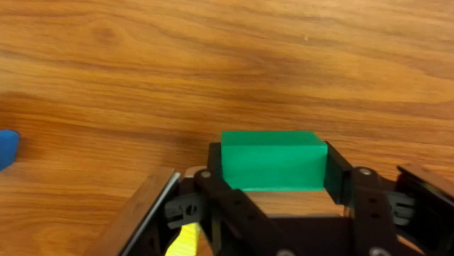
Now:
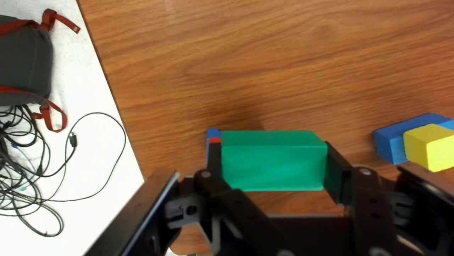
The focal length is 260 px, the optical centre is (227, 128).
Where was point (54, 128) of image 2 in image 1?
out of view
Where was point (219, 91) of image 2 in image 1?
out of view
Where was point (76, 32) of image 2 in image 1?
out of view
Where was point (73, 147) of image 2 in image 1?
out of view
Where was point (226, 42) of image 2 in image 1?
out of view
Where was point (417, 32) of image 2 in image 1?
[221, 79]
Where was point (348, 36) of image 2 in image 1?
[136, 53]
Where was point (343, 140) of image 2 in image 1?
[117, 176]
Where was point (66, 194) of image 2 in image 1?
out of view
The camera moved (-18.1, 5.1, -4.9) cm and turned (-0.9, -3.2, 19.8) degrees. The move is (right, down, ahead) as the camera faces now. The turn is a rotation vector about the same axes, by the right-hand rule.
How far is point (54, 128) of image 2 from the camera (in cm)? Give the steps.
Match in image 1: out of view, so can't triangulate
Depth by eye ≈ 98.3 cm
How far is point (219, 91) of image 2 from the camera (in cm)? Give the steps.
Match in image 1: out of view, so can't triangulate
Depth by eye ≈ 25.1 cm
